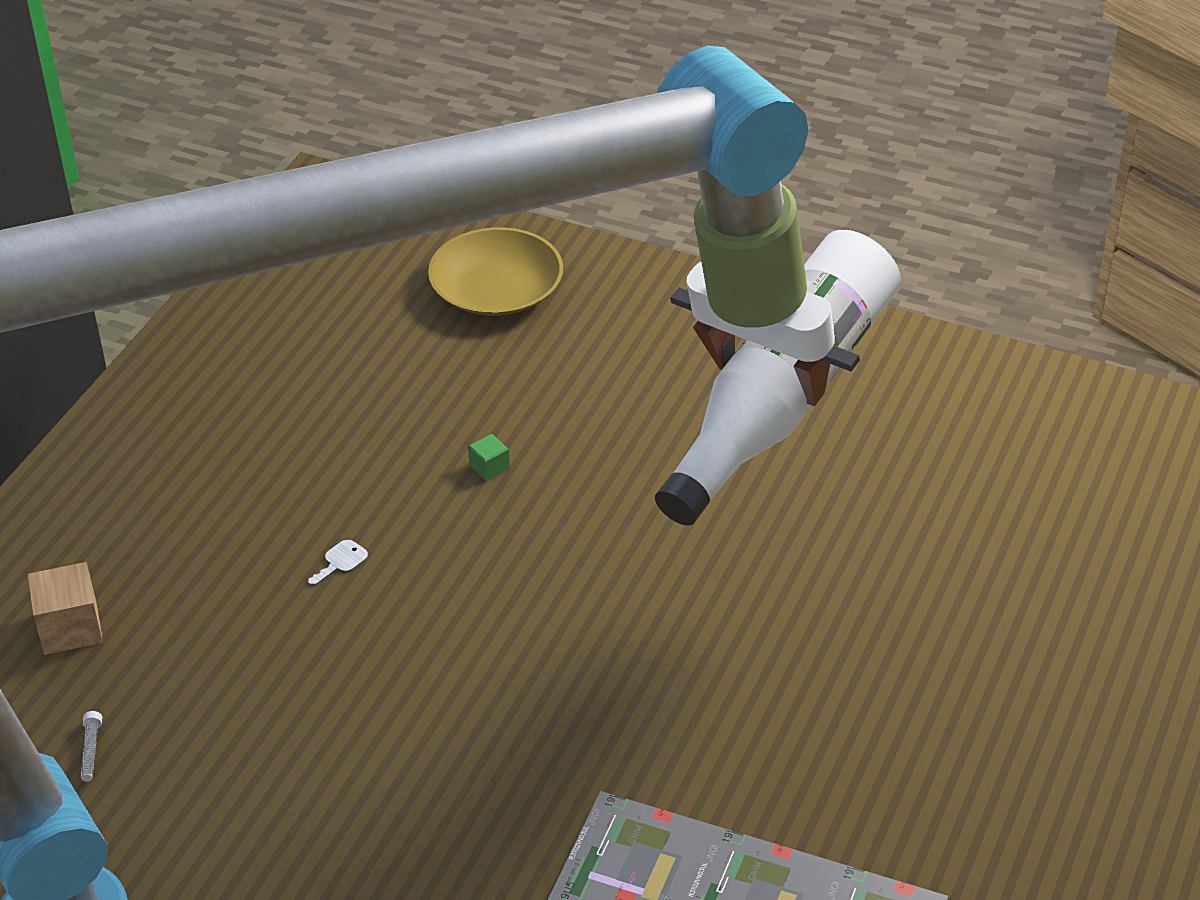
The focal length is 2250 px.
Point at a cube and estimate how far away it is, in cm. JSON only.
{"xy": [488, 457], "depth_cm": 166.5}
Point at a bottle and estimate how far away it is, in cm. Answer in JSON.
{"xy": [769, 377], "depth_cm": 141.7}
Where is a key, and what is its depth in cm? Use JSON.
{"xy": [341, 560], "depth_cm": 161.6}
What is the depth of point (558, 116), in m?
1.21
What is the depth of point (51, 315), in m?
1.07
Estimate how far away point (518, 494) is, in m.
1.67
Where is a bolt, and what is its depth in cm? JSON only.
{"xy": [89, 750], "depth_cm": 148.4}
